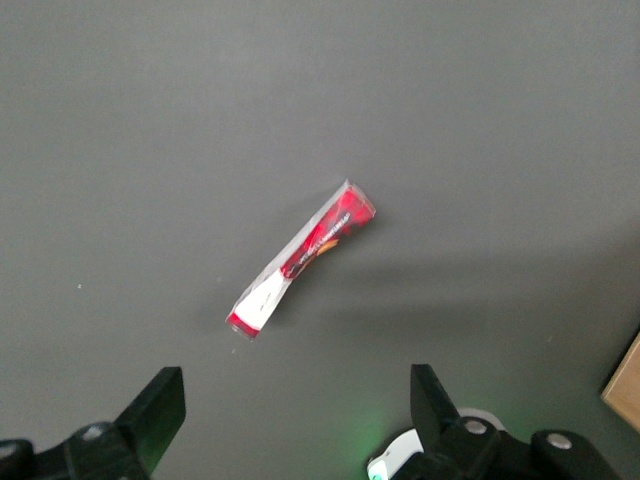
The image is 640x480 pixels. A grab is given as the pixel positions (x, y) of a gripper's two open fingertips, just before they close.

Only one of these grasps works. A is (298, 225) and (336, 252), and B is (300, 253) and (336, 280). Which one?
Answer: A

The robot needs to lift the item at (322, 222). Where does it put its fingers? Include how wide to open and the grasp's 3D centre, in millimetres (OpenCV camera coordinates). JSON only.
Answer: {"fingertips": [[281, 247], [309, 272]], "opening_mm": 44, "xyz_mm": [-32, 17, 456]}

